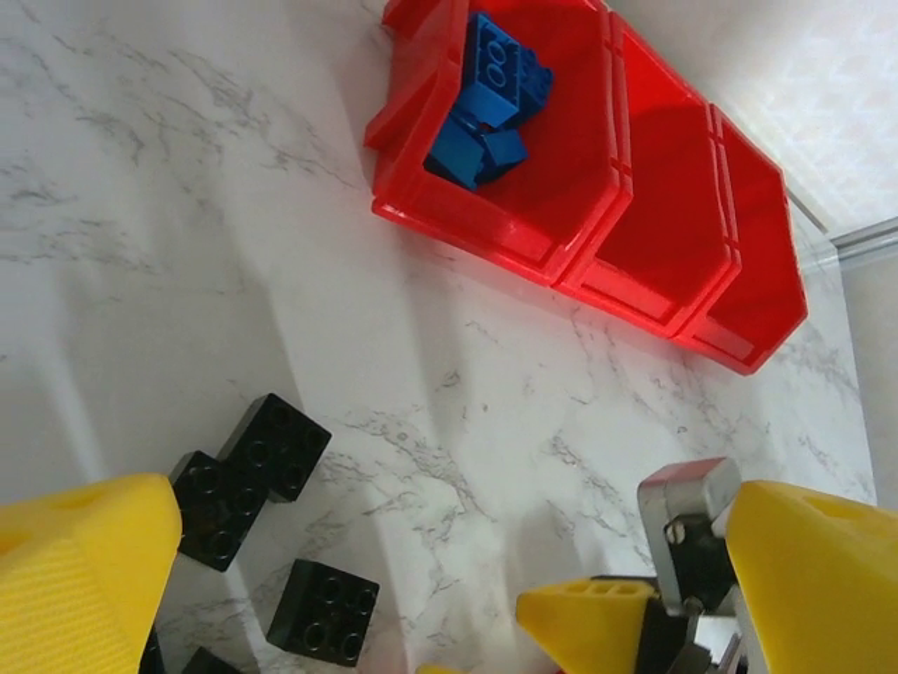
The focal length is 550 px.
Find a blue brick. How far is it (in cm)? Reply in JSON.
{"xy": [491, 73], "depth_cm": 29.7}
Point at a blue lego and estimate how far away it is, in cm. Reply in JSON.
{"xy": [503, 146], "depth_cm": 31.7}
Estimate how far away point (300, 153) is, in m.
0.273
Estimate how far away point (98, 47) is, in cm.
22.5
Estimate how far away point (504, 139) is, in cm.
32.0
